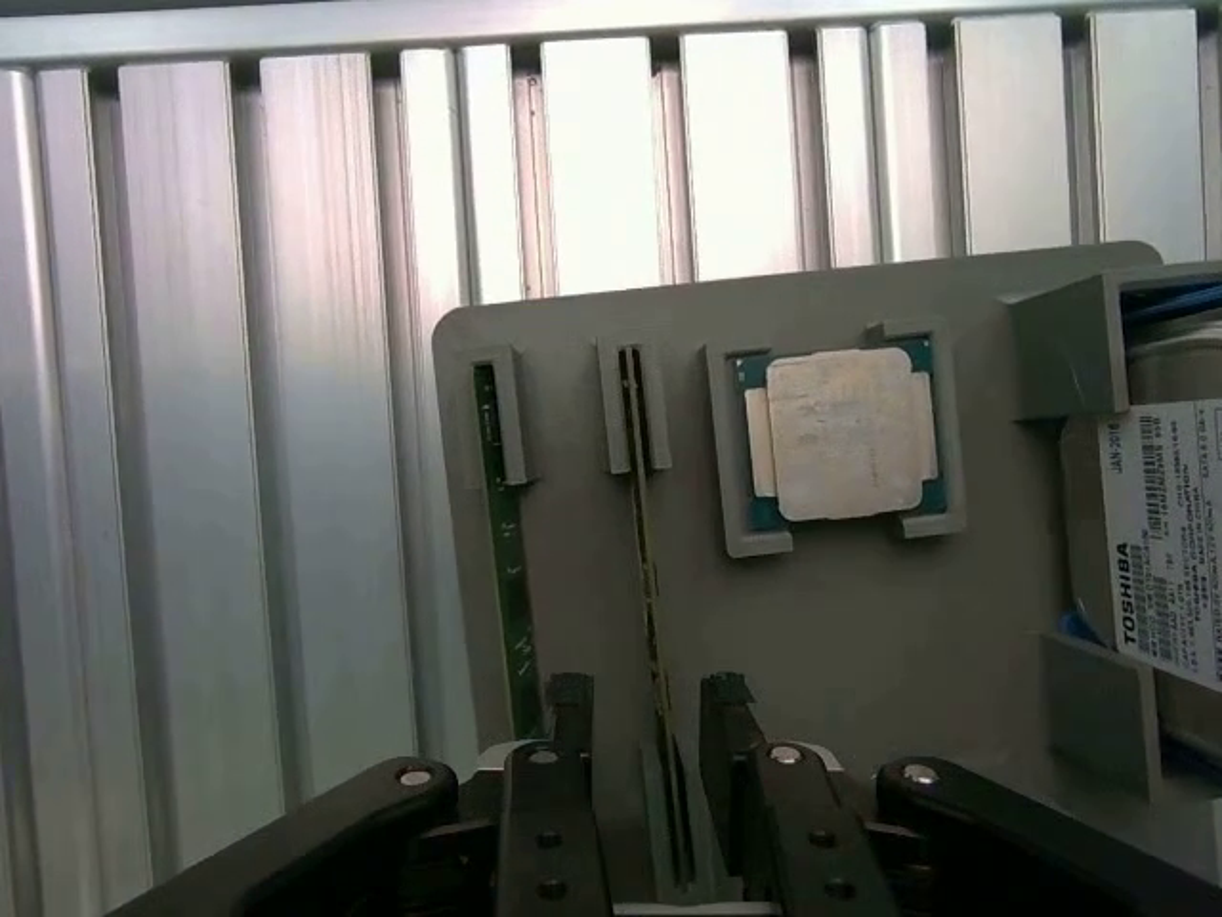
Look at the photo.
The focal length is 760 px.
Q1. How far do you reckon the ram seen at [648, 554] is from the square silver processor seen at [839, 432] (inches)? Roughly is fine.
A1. approx 2 in

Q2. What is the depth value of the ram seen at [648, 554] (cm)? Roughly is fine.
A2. 20 cm from the camera.

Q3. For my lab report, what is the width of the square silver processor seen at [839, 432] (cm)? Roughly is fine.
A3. Close to 4 cm.

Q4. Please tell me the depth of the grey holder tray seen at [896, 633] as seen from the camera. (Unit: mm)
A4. Somewhere near 207 mm.

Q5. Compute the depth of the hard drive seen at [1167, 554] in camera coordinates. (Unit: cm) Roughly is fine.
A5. Depth: 17 cm.

